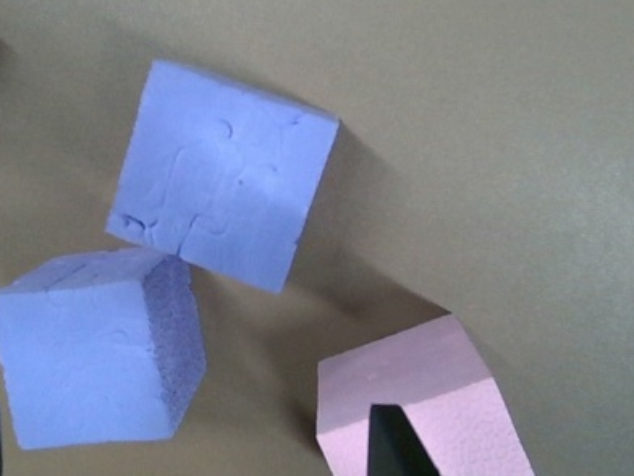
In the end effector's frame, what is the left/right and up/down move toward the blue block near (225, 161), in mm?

10 mm right, 71 mm up.

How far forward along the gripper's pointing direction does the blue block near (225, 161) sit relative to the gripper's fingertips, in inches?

Approximately 1.6 in.

